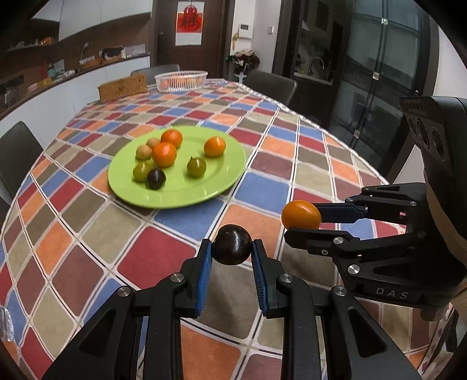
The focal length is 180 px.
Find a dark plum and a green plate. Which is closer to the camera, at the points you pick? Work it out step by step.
Dark plum: pixel (231, 248), depth: about 11.4 cm
Green plate: pixel (228, 175), depth: about 24.6 cm
Depths: 11.4 < 24.6
Closer to the camera: dark plum
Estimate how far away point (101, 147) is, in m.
0.322
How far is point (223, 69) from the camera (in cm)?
191.0
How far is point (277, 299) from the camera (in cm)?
7.2
